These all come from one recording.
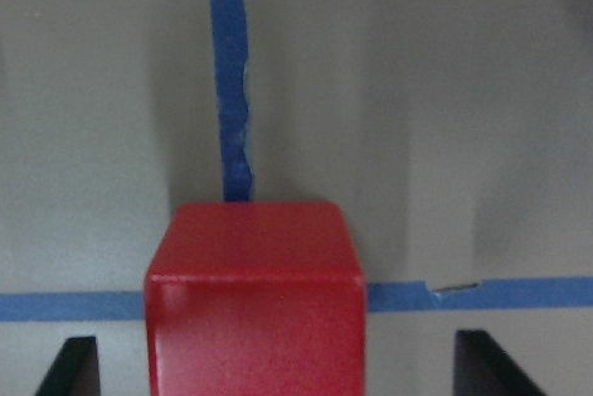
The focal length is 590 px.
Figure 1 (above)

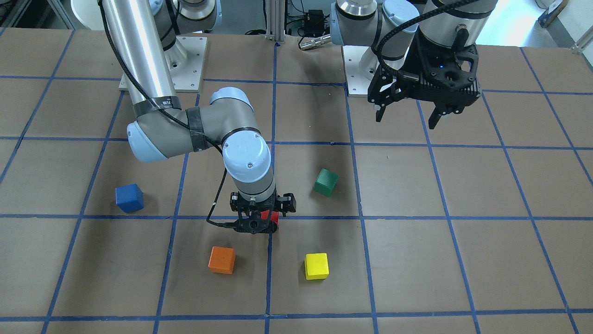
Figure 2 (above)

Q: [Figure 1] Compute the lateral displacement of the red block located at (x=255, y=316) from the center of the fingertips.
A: 0.6 cm to the left
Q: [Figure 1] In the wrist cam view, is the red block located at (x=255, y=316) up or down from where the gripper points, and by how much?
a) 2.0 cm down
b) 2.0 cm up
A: b
